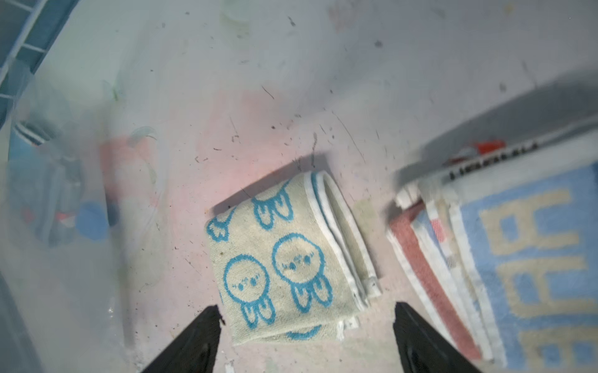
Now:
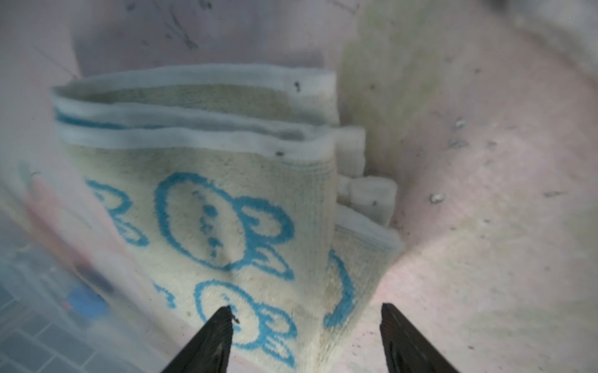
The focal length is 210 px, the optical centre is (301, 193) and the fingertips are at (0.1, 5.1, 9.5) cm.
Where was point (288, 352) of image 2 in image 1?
[255, 322]
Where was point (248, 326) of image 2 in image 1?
[248, 294]
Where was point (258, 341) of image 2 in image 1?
[243, 302]
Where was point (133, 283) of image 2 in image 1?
[142, 231]
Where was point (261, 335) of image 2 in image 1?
[248, 303]
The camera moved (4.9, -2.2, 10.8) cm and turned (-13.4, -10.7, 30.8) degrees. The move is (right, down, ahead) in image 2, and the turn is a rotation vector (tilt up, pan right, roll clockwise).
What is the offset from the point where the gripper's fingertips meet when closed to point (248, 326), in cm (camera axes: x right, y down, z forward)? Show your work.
Match in image 1: (248, 294)
Lens distortion: small
Without the rotation = (248, 294) rotated by (13.4, 10.7, -30.8) degrees = (330, 242)
Shift in y = 242 - 326 = -84 px
Pixels from centre = 242 - 193 = 49 px
Depth = (focal length * move down - pixels from centre * move ahead) / shift = (210 * (-2.2) - 49 * 10.8) / (-84) = (-462 - 529.2) / (-84) = -991.2 / (-84) = 11.8 cm
Right of the camera ≈ -3.0 cm
Down from the camera ≈ 7.0 cm
Offset = (right, down, depth) - fingertips = (-3.0, 7.0, 11.8) - (0.1, 5.1, 9.5) = (-3.1, 1.9, 2.3) cm
If I closed now, would that point be between the fingertips? no
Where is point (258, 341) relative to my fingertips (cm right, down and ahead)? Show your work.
Match in image 1: (243, 302)
Lens distortion: small
Without the rotation = (243, 302) rotated by (13.4, 10.7, -30.8) degrees = (330, 249)
Shift in y = 249 - 341 = -92 px
Pixels from centre = 249 - 193 = 56 px
Depth = (focal length * move down - pixels from centre * move ahead) / shift = (210 * (-2.2) - 56 * 10.8) / (-92) = (-462 - 604.8) / (-92) = -1066.8 / (-92) = 11.6 cm
Right of the camera ≈ -2.4 cm
Down from the camera ≈ 7.6 cm
Offset = (right, down, depth) - fingertips = (-2.4, 7.6, 11.6) - (0.1, 5.1, 9.5) = (-2.5, 2.5, 2.1) cm
If I closed now, would that point be between the fingertips? no
